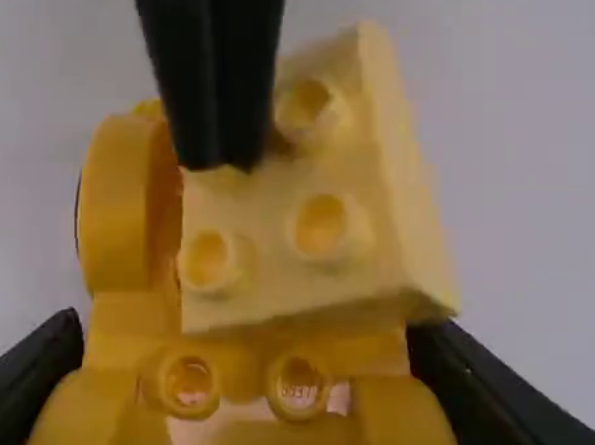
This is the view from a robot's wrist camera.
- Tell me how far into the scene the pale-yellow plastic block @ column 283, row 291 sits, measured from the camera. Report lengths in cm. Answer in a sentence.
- It's roughly 6.5 cm from the lens.
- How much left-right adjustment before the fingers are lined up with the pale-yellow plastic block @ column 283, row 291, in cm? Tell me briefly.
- 0.5 cm right.
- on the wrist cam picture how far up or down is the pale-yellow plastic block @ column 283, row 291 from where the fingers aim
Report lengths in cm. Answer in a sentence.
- That's 2.8 cm up, gripper frame.
